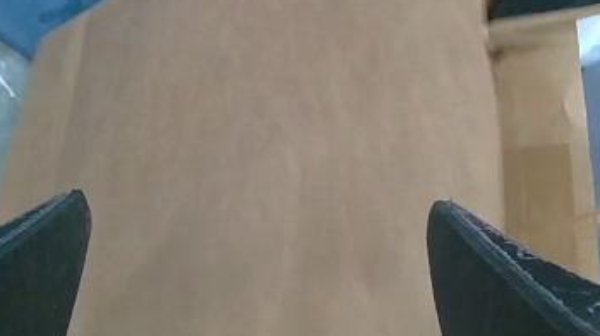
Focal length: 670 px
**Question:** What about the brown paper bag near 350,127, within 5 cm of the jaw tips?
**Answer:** No

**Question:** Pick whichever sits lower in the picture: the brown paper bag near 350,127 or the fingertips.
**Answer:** The fingertips

